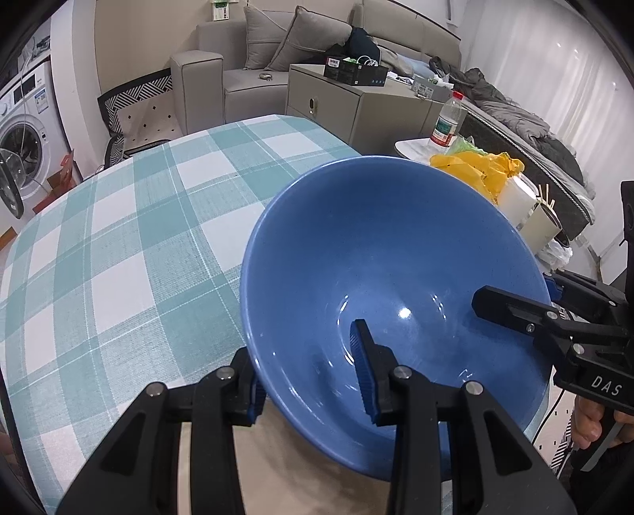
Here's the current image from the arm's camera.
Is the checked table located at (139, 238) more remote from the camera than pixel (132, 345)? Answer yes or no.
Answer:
yes
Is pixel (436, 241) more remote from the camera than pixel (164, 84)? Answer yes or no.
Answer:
no
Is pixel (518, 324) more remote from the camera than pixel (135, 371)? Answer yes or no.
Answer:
no
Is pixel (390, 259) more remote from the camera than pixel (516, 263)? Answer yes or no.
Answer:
yes
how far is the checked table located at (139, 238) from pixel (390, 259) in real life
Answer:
26.4 centimetres
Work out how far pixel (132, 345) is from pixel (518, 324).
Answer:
28.0 centimetres
